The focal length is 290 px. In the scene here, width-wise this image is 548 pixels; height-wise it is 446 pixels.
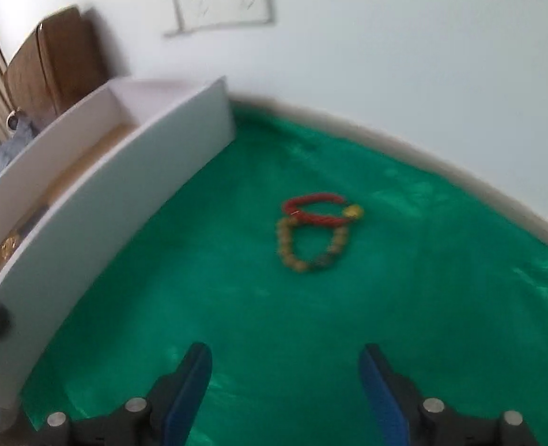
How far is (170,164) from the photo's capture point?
1.087ft

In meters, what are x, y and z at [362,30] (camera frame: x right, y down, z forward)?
(0.087, -0.206, 0.246)

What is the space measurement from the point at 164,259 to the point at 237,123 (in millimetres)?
240

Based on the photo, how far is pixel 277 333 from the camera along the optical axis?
22.2 centimetres

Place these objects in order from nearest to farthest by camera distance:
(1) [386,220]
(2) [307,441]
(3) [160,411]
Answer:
(3) [160,411] → (2) [307,441] → (1) [386,220]

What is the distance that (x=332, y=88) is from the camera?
320 mm

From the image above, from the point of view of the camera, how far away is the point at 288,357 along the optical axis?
20.8 centimetres

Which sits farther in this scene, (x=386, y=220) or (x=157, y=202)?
(x=157, y=202)

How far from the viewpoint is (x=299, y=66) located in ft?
1.071

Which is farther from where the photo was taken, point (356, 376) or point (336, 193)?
point (336, 193)

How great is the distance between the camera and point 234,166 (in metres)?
0.371

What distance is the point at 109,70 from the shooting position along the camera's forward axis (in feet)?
1.904

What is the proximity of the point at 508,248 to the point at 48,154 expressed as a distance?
2.319 feet

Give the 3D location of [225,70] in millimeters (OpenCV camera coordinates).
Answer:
(-74, -236, 399)

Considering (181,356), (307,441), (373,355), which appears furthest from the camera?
(181,356)

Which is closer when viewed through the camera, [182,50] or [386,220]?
[386,220]

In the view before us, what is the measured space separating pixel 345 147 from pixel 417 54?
14.3cm

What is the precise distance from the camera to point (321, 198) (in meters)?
0.314

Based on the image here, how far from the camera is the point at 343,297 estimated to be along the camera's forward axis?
23.8cm

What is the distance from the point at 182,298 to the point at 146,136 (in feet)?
0.578

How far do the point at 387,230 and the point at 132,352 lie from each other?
27.0 cm

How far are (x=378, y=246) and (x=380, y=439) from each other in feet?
0.573

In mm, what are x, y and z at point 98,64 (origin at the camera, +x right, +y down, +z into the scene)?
(-425, -409, 542)
